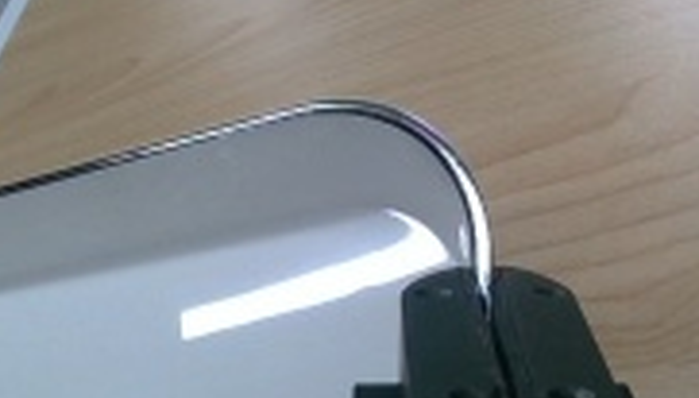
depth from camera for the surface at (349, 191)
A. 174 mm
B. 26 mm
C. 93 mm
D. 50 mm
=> A. 174 mm
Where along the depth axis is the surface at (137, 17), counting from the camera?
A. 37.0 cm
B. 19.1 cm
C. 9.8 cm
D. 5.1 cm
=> A. 37.0 cm
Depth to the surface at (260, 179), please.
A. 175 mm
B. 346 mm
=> A. 175 mm
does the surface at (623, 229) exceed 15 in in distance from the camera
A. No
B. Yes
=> A. No
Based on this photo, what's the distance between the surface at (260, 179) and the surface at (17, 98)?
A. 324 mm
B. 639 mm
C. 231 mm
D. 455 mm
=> C. 231 mm
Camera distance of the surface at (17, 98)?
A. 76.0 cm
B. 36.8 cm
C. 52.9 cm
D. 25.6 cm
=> B. 36.8 cm
